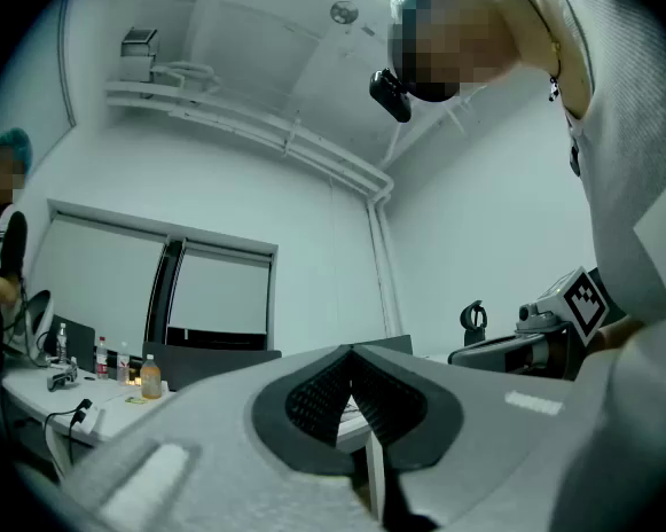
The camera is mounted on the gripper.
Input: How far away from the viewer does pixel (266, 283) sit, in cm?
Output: 136.9 cm
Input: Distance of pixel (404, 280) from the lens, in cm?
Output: 184.6 cm
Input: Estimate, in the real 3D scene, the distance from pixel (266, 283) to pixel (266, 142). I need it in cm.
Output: 133.1 cm
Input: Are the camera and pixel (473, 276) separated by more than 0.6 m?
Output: Yep
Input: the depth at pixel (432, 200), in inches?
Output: 67.0 in
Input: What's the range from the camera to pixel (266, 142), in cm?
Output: 141.4 cm
